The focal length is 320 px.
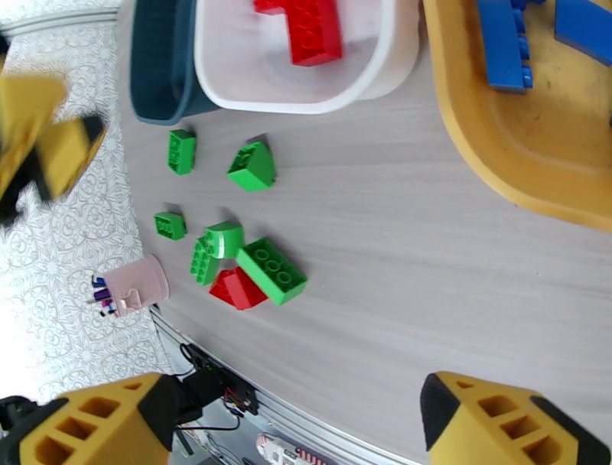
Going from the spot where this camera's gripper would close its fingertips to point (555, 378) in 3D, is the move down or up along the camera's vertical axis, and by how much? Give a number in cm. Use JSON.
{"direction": "down", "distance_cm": 5.3}

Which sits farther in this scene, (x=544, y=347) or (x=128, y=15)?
(x=128, y=15)

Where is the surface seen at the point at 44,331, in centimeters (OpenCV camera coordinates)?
(-58.8, 21.8, 51.4)

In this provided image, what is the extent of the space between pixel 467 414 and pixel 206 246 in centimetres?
35.1

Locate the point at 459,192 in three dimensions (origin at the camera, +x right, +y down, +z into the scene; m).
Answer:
(0.095, -0.026, 0.179)

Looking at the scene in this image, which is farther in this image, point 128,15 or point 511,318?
point 128,15

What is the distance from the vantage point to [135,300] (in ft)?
1.67

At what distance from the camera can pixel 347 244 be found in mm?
251

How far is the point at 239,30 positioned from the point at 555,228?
269 millimetres

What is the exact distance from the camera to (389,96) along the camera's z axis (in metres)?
0.19

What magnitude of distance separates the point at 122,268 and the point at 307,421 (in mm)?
415

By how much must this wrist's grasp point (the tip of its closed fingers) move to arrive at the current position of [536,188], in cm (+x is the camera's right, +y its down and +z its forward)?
(9.6, -6.9, 1.7)

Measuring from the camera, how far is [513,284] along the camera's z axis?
0.17 meters

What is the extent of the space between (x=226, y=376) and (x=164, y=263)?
22.7 cm

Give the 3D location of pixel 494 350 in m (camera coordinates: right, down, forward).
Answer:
(0.135, 0.081, 0.185)

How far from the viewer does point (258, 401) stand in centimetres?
45.7

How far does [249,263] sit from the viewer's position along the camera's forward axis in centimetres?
29.3

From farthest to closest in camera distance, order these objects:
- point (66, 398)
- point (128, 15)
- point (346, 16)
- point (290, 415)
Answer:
point (128, 15)
point (290, 415)
point (346, 16)
point (66, 398)

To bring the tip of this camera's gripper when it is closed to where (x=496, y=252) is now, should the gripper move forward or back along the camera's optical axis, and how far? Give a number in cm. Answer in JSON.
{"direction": "forward", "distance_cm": 8.2}

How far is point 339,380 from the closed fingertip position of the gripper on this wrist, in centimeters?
24.2

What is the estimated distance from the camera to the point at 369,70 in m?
0.13

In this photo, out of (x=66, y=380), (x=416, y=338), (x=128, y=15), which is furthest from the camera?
(x=66, y=380)

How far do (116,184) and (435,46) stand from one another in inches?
27.90

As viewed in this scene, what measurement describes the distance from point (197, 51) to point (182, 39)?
0.17m

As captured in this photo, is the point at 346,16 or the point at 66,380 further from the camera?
the point at 66,380

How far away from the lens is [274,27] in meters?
0.23

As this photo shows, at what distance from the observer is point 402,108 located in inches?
7.37
